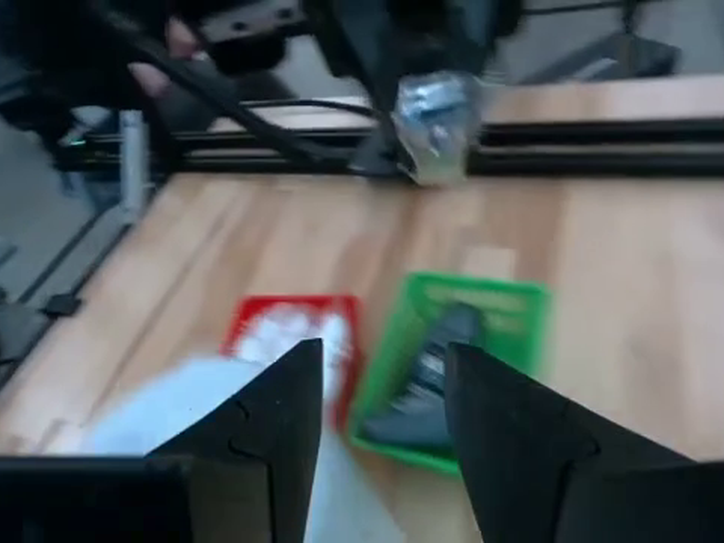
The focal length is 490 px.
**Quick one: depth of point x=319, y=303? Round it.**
0.43 m.

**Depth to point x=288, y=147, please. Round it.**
It's roughly 0.62 m from the lens.

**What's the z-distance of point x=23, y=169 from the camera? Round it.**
Somewhere near 2.73 m.

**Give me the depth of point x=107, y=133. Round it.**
Point x=107, y=133 sits about 0.82 m away.

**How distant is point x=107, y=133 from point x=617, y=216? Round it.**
Somewhere around 0.79 m.

